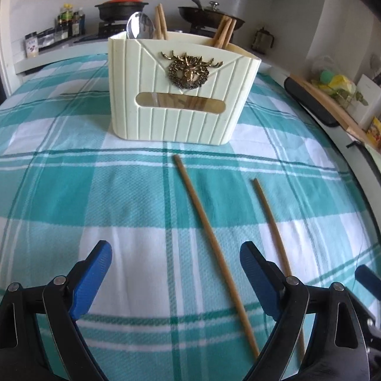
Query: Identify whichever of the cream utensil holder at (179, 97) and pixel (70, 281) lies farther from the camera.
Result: the cream utensil holder at (179, 97)
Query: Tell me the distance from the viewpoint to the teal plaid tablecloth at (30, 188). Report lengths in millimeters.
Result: 141 millimetres
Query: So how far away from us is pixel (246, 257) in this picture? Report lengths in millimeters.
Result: 104 millimetres
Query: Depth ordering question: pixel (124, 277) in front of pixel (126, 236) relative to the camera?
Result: yep
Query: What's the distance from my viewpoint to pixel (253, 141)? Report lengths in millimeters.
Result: 259 millimetres
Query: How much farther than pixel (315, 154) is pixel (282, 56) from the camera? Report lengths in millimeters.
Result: 407 millimetres
